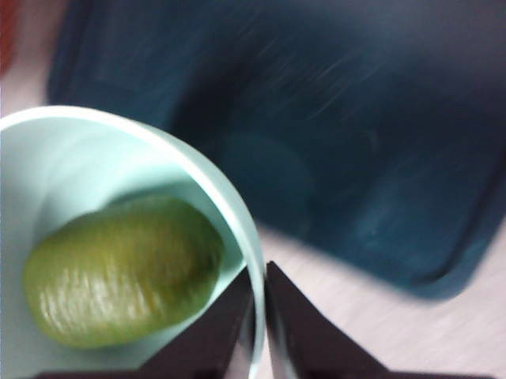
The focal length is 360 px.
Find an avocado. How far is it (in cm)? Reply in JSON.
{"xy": [122, 271], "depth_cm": 11.0}
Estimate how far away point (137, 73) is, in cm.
20.8
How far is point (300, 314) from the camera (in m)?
0.086
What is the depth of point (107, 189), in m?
0.148
